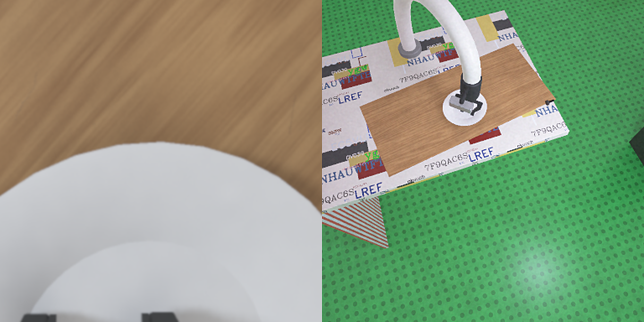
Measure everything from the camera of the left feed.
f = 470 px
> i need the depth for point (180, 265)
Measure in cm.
16.7cm
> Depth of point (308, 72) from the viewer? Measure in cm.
17.4cm
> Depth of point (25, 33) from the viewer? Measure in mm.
147mm
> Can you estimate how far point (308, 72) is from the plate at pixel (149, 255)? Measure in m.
0.085m
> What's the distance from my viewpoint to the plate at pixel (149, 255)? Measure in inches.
6.4in
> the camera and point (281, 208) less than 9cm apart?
no
